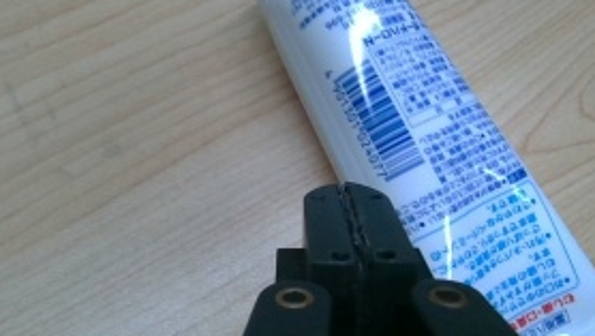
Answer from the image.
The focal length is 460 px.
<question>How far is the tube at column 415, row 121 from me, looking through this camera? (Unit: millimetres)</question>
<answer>Roughly 121mm from the viewpoint.</answer>
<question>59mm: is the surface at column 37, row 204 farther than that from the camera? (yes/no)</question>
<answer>yes</answer>
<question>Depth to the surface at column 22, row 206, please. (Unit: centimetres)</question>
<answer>It's about 13cm away.</answer>
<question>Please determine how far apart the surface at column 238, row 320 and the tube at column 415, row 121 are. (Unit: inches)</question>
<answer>I get 3in.</answer>
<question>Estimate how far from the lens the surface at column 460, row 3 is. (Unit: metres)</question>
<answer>That's 0.18m.</answer>
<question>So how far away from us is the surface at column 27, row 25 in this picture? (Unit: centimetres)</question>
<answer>Roughly 16cm from the viewpoint.</answer>
